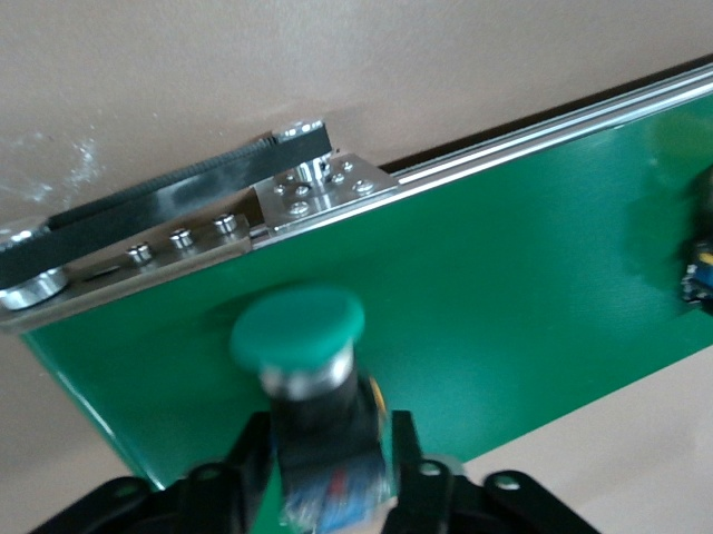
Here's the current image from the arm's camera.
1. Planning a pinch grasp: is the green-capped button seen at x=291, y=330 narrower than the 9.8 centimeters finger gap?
Yes
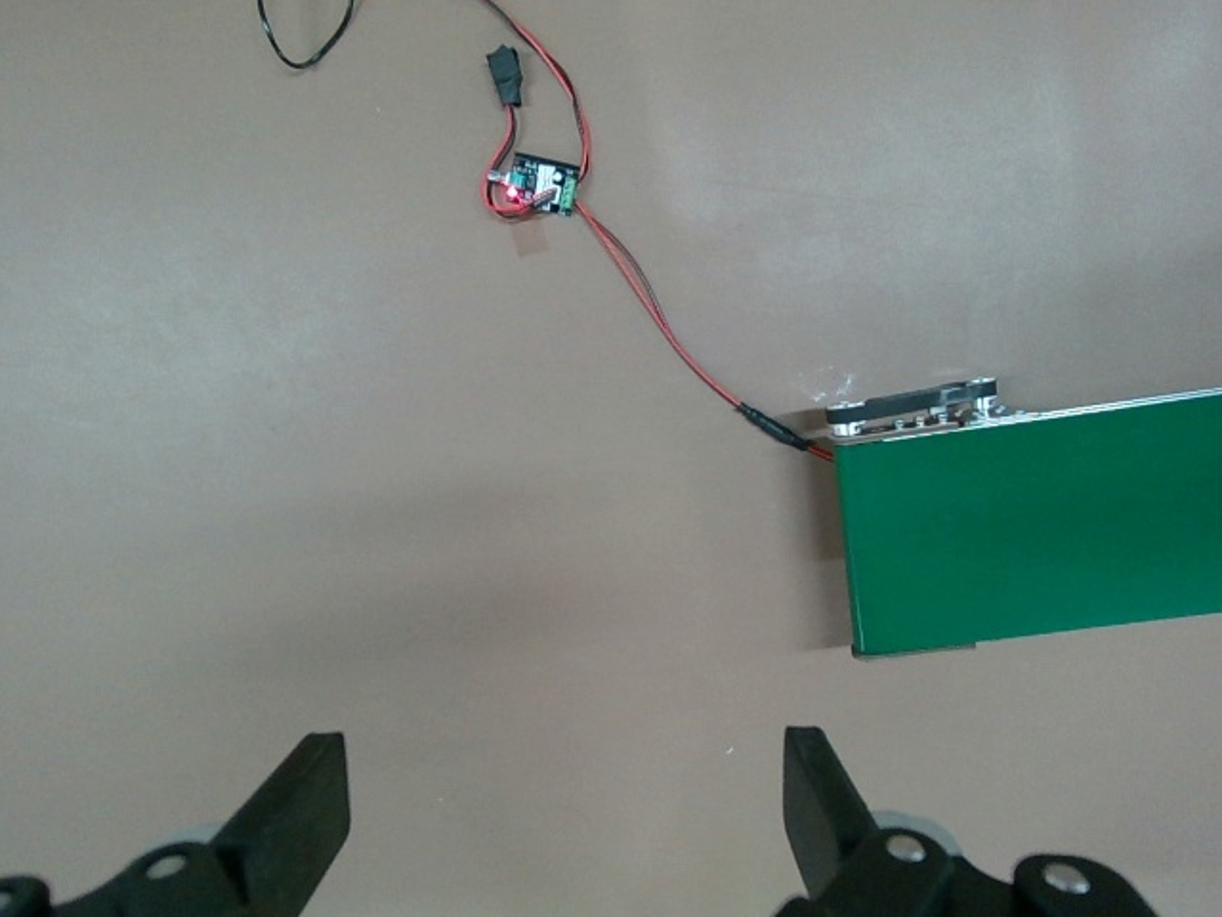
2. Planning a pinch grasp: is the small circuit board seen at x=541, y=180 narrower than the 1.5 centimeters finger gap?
No
